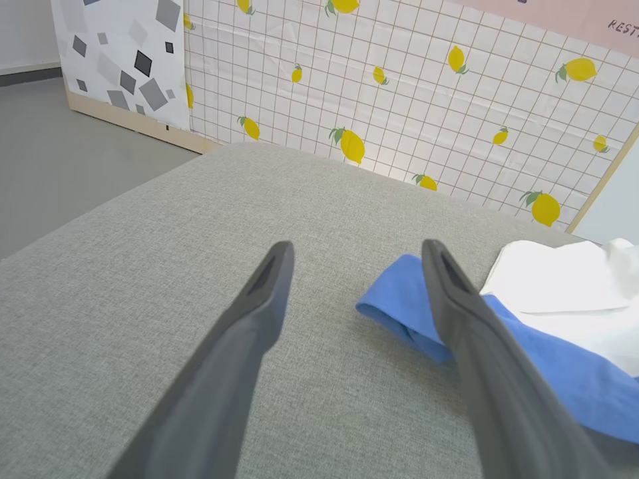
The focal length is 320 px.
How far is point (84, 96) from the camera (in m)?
1.135
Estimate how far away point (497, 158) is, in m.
0.881
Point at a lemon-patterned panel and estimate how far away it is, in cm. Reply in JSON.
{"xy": [385, 99], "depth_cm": 88.3}
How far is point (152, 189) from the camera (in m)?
0.343
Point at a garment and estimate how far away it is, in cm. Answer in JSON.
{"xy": [585, 313], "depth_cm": 27.9}
